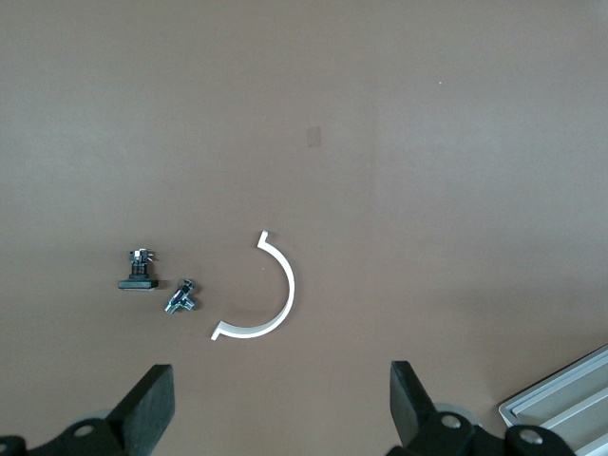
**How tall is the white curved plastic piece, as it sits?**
16 millimeters

